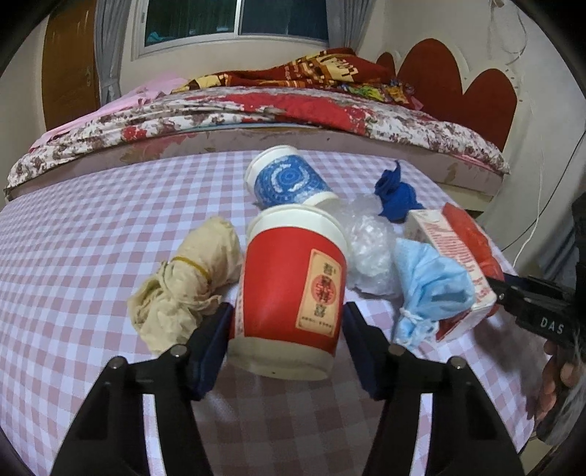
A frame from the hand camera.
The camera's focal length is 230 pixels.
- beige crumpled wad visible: Yes
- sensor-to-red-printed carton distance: 132 millimetres
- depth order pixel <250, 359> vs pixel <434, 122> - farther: Pixel <434, 122>
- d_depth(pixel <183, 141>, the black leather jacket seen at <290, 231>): Can't see any black leather jacket
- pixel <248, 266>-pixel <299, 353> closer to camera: Pixel <299, 353>
